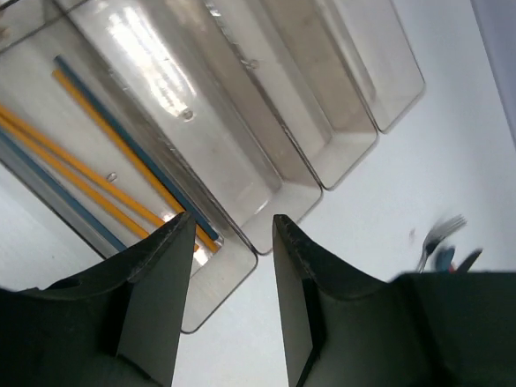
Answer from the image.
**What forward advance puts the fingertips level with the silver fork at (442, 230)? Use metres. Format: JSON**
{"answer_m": 0.164}

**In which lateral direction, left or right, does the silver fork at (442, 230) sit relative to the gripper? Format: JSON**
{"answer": "right"}

